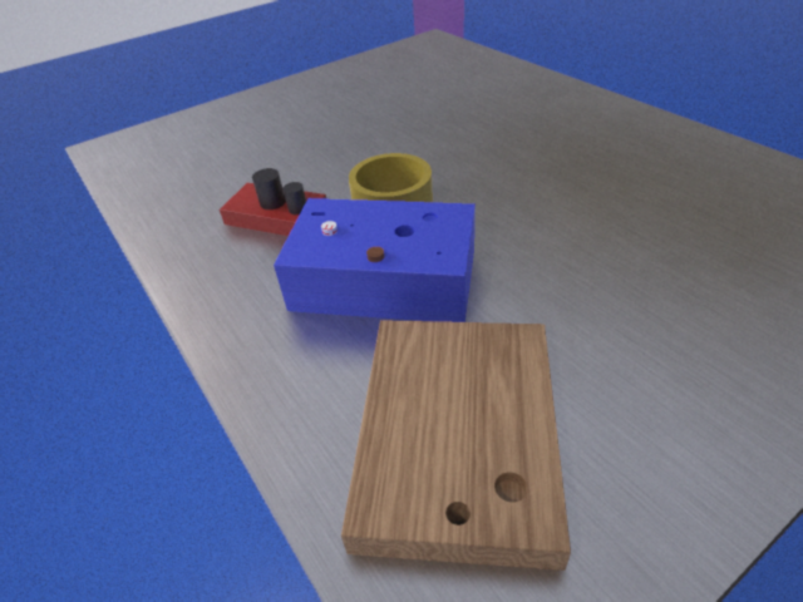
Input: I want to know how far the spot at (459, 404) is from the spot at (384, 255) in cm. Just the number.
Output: 16
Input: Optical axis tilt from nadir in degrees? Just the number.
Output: 47
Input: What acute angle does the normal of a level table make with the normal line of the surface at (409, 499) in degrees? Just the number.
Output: 0
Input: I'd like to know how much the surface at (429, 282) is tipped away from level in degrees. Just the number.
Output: 90
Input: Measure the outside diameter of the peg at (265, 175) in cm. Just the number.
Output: 3
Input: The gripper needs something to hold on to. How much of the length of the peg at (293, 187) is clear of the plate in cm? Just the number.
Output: 3
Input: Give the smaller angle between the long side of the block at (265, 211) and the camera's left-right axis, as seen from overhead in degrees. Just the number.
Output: 21
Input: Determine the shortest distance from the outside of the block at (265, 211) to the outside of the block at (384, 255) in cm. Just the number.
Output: 2
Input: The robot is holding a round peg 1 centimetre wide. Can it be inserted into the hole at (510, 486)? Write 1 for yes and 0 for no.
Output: 1
